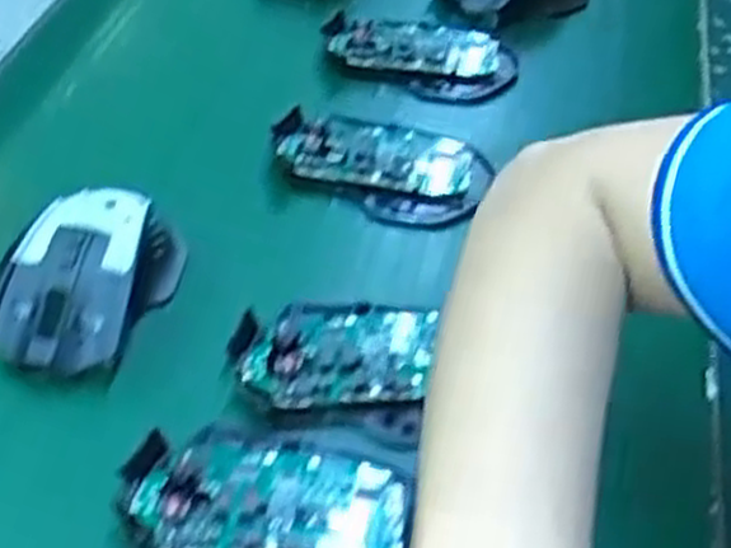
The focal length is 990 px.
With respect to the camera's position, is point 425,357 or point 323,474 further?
point 425,357

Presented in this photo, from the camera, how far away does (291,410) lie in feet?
1.33

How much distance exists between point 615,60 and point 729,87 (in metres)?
0.07

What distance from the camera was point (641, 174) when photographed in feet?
1.07

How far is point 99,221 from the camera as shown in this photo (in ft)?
1.43

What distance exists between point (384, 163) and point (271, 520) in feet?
0.71

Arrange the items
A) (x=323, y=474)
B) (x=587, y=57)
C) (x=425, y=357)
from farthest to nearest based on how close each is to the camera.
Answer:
(x=587, y=57), (x=425, y=357), (x=323, y=474)

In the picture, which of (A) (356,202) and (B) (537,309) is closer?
(B) (537,309)

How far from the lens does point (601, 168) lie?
13.28 inches

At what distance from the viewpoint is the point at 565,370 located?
0.29 m

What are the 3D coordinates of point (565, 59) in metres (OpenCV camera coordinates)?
(0.123, -0.135, 0.630)

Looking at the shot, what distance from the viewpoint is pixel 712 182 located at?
1.006ft

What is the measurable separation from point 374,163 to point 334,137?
0.03 meters

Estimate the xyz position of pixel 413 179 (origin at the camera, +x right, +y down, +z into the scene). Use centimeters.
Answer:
(2.3, -4.8, 51.2)

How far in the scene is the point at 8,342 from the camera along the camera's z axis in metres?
0.41

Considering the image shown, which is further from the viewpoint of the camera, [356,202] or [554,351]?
[356,202]

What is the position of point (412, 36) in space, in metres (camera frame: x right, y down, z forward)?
(0.028, -0.148, 0.616)

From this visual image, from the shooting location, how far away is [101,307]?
0.41m

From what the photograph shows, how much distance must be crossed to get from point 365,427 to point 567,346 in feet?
0.43

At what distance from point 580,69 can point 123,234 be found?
13.22 inches

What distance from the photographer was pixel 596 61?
2.102 ft

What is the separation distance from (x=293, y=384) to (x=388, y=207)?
0.13m

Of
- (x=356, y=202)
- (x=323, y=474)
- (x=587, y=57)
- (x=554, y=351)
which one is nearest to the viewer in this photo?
(x=554, y=351)
